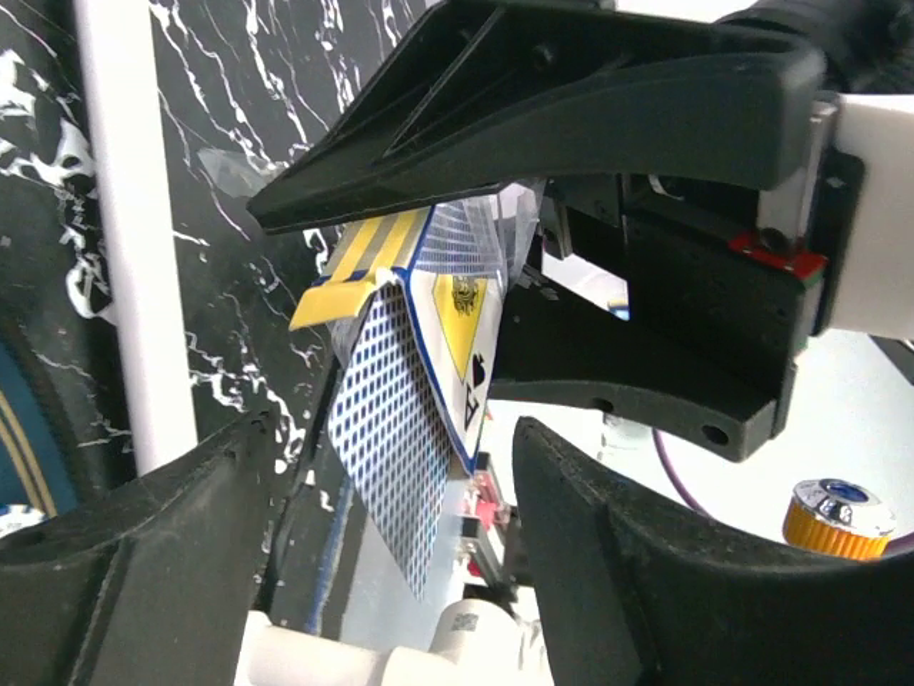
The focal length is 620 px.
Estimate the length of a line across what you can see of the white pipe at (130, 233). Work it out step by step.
Actual span ≈ 2.4 cm
Opposite edges: (106, 237), (171, 229)
Span in the image = sqrt((171 - 106)^2 + (237 - 229)^2) = 65 px
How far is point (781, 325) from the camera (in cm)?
14.4
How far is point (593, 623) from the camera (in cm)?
9.6
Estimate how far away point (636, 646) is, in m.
0.080
